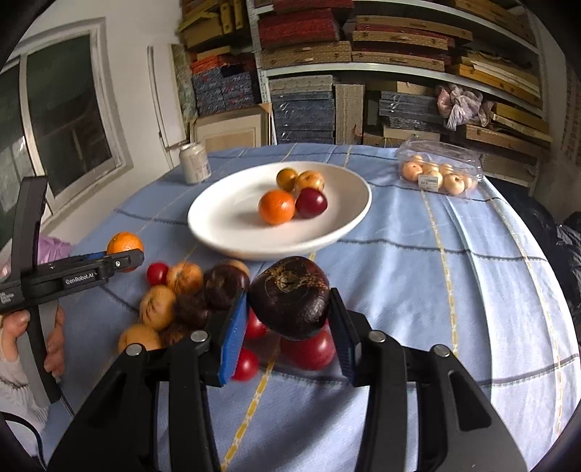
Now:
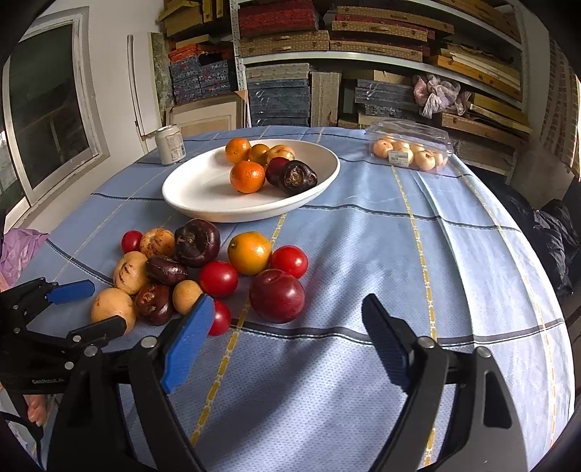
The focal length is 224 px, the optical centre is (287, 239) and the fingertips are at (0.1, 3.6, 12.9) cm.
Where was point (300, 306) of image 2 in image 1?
[331, 356]
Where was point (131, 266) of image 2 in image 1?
[158, 304]
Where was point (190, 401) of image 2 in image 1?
[218, 438]
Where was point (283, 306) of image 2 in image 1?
[313, 355]
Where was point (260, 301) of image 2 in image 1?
[290, 348]
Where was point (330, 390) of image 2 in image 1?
[353, 434]
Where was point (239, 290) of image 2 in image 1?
[269, 334]
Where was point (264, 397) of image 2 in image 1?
[290, 439]
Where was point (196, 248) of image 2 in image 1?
[226, 293]
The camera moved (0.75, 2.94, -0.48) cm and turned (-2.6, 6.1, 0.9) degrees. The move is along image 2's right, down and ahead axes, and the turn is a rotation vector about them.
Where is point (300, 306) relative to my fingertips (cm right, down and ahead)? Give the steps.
Same point in image 1: (331, 356)
Lens distortion: too large to triangulate
Estimated depth ≈ 14.8 cm
Right of the camera ≈ 0.9 cm
Down from the camera ≈ 4.6 cm
Offset = (right, down, depth) - fingertips = (0.9, 4.6, 14.8) - (0.1, 3.6, 12.9) = (0.8, 1.0, 1.9) cm
Would the fingertips close on that exact spot? no
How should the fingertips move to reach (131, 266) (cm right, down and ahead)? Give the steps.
Same point in image 1: (158, 304)
Lens distortion: too large to triangulate
Estimated depth ≈ 16.8 cm
Right of the camera ≈ -14.3 cm
Down from the camera ≈ 2.5 cm
Offset = (right, down, depth) - fingertips = (-14.3, 2.5, 16.8) - (0.1, 3.6, 12.9) = (-14.4, -1.1, 3.9) cm
Would the fingertips close on that exact spot? no
